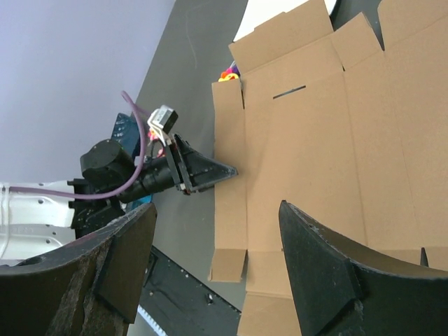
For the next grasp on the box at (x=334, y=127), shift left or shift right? Easy: right.
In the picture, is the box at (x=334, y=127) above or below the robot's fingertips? The box at (x=334, y=127) appears above the robot's fingertips in the picture.
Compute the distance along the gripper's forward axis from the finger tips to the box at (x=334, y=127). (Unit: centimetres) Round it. Looks like 23 centimetres.
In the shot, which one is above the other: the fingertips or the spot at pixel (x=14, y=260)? In the shot, the fingertips are above the spot at pixel (x=14, y=260).
